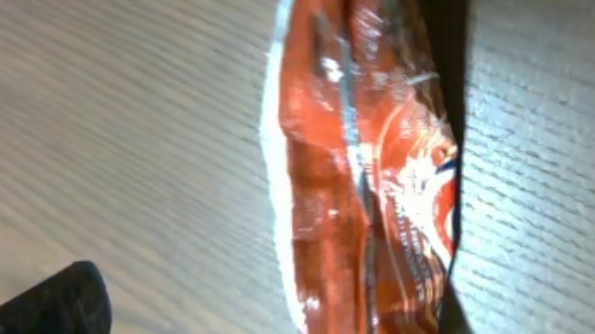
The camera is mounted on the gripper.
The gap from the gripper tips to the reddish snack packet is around 4.2 centimetres.
